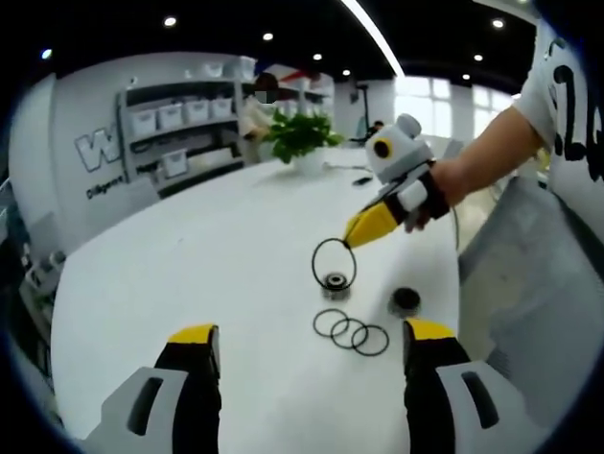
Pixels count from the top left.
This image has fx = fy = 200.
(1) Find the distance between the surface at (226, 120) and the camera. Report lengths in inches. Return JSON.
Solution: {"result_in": 81.7}
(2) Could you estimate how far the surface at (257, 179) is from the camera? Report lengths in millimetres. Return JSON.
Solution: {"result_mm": 948}
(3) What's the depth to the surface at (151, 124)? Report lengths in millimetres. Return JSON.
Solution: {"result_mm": 1432}
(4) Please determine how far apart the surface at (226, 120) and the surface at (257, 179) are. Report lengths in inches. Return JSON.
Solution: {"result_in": 65.9}
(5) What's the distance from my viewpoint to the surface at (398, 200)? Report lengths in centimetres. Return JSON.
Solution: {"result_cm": 18.2}
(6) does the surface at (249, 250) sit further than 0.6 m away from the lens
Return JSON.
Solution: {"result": false}
